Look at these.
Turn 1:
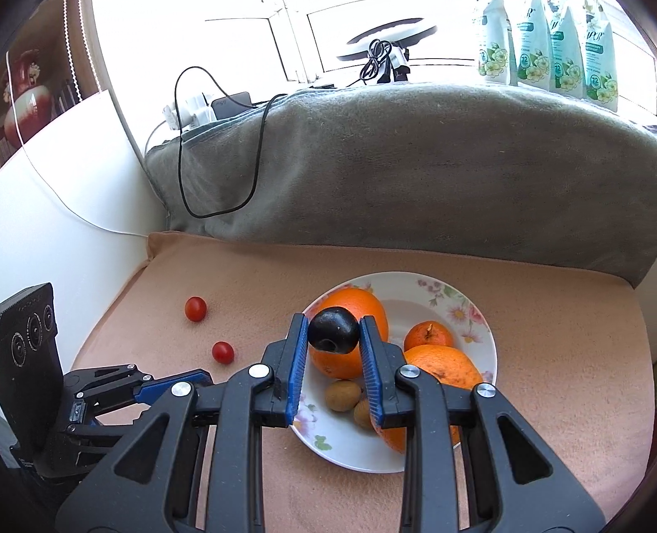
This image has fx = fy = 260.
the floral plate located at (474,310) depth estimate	18.8 cm
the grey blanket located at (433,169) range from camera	19.5 cm
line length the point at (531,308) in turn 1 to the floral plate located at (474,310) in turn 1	7.8 cm
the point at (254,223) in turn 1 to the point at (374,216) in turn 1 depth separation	6.8 cm
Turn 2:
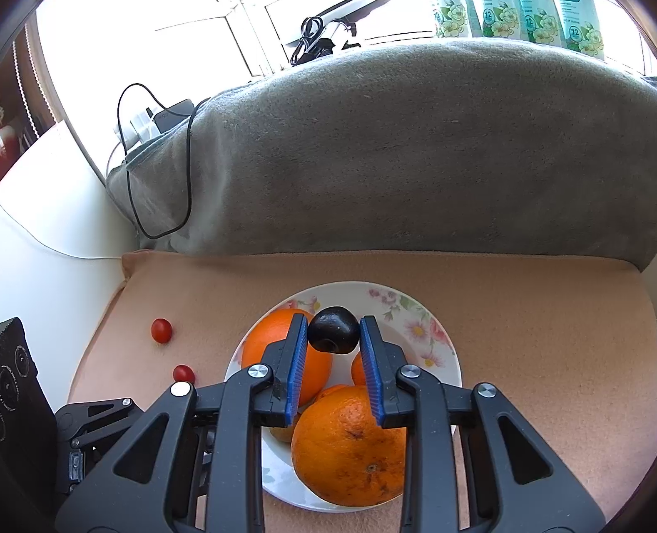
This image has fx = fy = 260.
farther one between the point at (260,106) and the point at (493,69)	the point at (260,106)
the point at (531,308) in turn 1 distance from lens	19.1 cm
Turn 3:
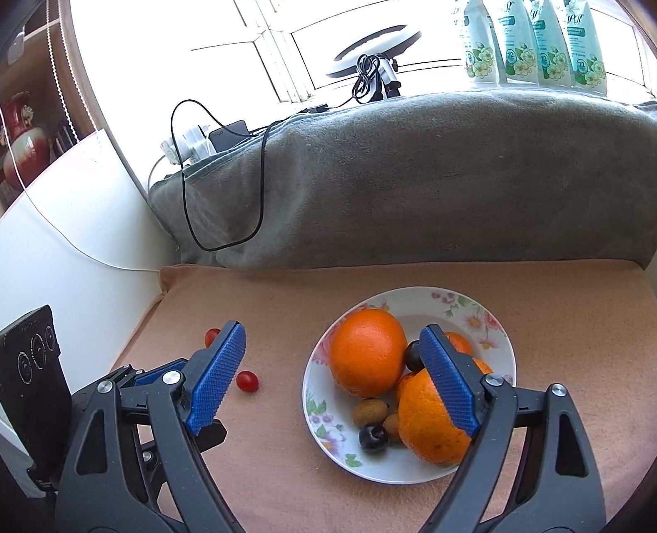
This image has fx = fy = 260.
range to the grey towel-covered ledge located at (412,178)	20.3 cm
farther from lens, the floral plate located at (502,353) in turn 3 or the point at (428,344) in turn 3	the floral plate located at (502,353) in turn 3
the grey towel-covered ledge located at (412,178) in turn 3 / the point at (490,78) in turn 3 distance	22.6 cm
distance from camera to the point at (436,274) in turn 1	25.3 cm
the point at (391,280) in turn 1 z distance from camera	24.1 cm
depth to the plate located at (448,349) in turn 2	14.8 cm
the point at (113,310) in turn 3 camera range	36.9 cm
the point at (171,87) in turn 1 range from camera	38.6 cm
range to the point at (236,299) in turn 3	37.8 cm
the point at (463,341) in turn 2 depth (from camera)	17.2 cm
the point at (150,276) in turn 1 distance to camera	41.5 cm
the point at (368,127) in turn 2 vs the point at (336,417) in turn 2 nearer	the point at (336,417) in turn 2
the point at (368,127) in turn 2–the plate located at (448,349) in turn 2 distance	15.2 cm
